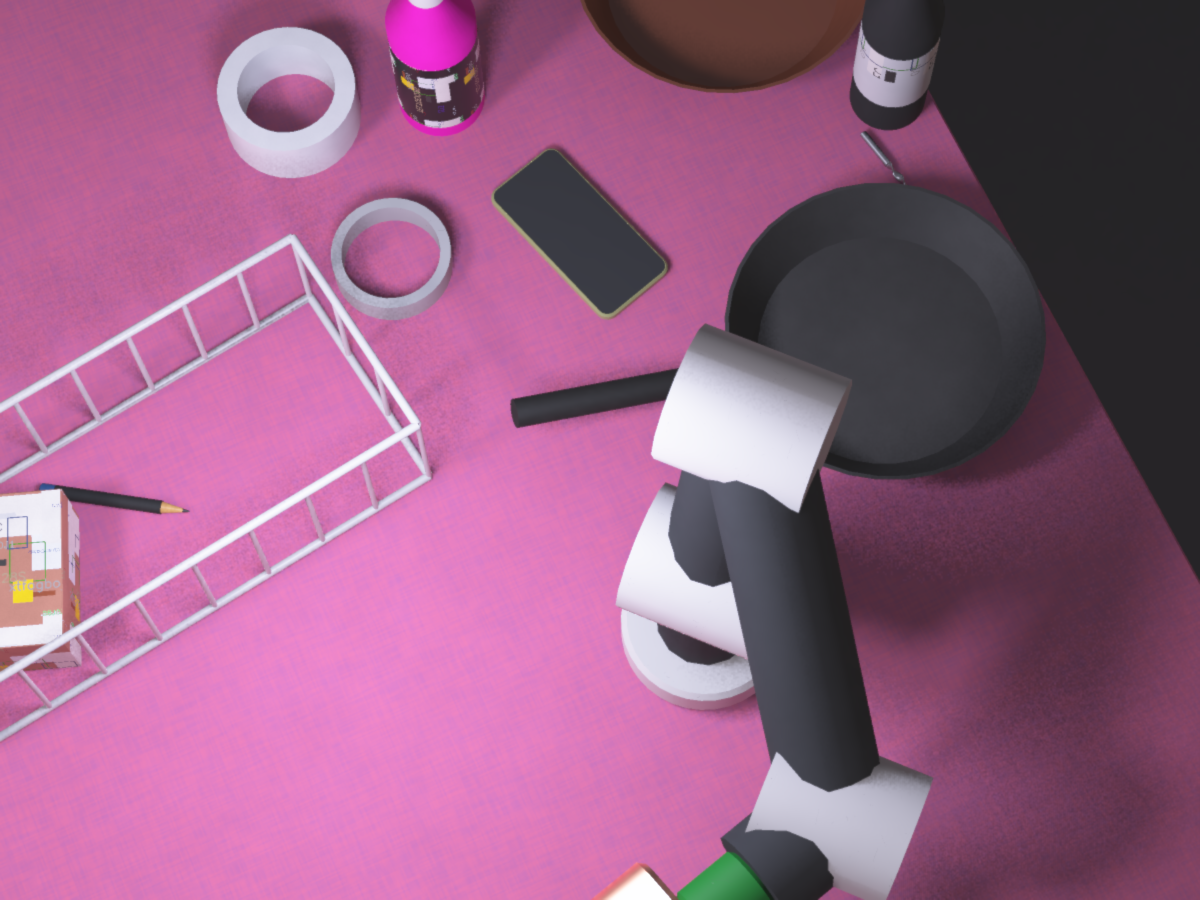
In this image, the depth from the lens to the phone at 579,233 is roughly 2.0 metres.
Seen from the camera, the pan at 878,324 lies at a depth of 2.0 metres.
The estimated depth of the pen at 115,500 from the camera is 1.9 metres.
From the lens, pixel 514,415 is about 1.9 metres away.
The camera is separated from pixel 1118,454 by 1.9 metres.
